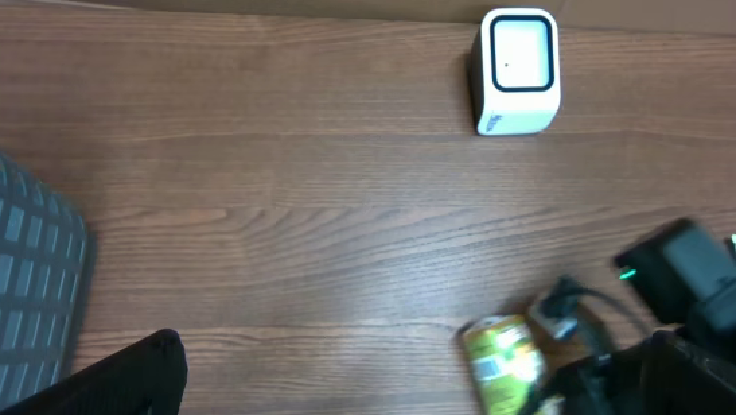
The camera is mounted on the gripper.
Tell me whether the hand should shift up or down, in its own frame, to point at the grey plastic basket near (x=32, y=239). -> down
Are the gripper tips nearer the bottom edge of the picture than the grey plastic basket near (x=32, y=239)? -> yes
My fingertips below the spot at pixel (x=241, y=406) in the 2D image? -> no
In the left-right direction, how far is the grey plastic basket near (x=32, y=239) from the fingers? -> left 0.284 m
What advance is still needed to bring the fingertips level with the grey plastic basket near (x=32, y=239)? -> 0.210 m
